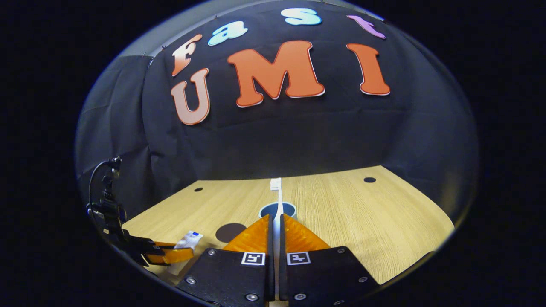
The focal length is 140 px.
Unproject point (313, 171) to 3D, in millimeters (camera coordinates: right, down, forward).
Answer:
(175, 70, 577)

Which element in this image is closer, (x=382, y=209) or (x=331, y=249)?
(x=331, y=249)

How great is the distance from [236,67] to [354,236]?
0.717 metres

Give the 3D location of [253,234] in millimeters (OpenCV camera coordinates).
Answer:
(-17, 73, 97)

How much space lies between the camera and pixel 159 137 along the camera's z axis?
608mm

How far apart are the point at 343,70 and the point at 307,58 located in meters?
0.145

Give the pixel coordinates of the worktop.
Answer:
(384, 221)

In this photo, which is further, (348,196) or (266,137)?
(266,137)

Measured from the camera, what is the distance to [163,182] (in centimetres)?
64.1

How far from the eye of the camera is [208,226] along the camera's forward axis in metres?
0.319

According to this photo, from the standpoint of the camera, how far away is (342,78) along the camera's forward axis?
0.387 m

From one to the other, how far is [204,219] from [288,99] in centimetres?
55.4

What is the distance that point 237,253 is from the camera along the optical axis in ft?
0.209

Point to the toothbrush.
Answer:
(280, 201)

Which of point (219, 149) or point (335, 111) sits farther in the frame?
point (219, 149)

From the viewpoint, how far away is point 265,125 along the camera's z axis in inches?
20.84

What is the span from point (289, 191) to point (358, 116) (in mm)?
421

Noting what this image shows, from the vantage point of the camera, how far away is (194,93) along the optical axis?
0.512 meters

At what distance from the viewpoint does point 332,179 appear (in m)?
0.482
